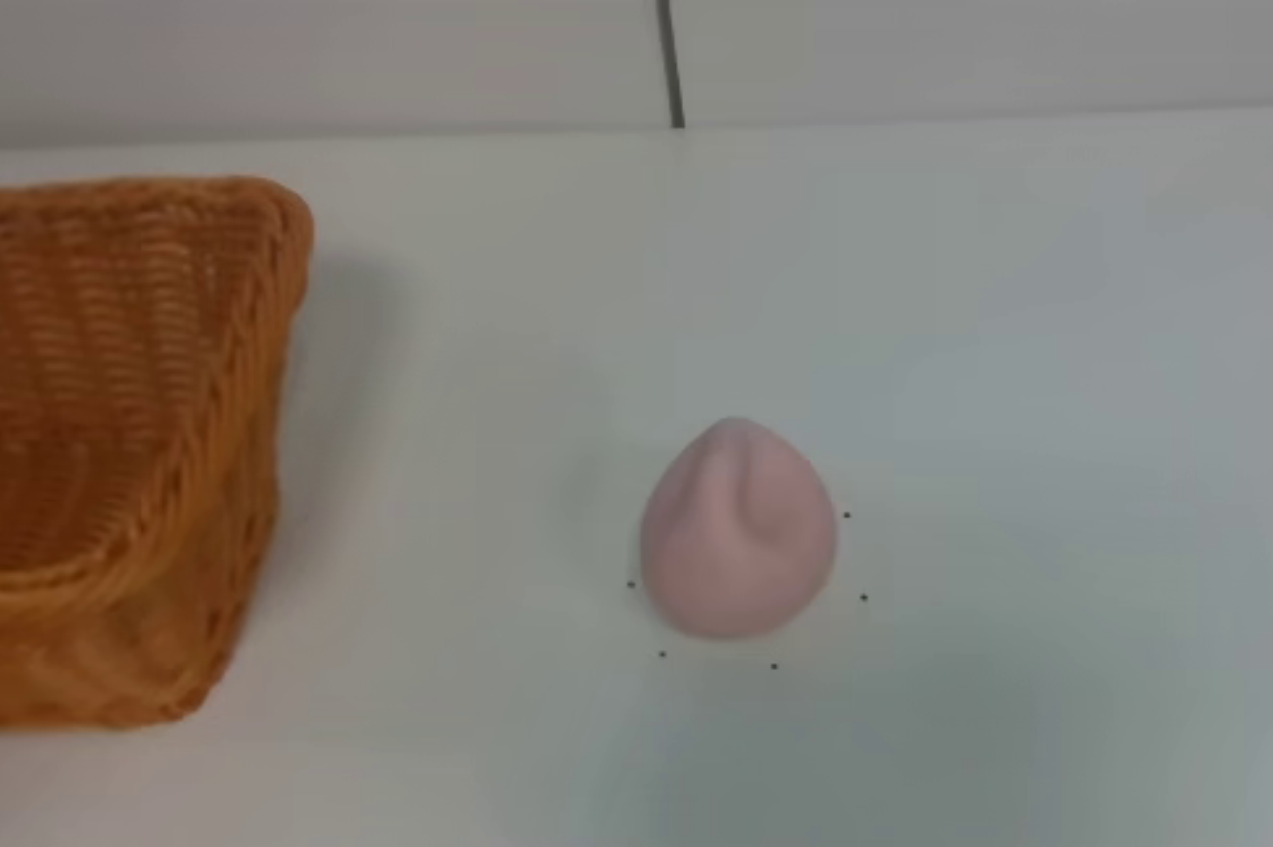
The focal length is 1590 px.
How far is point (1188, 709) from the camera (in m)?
0.474
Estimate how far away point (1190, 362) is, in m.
0.579
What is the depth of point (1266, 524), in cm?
52.4
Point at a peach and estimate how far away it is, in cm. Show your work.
Location: (735, 529)
Opposite edges: (659, 614), (810, 463)
Span in the image = √((810 − 659)² + (614 − 463)²) = 214 px
True span ≈ 6.7 cm
Distance from the camera = focal length × true span ÷ span in the image = 1590 × 6.7 ÷ 214 = 49.8 cm
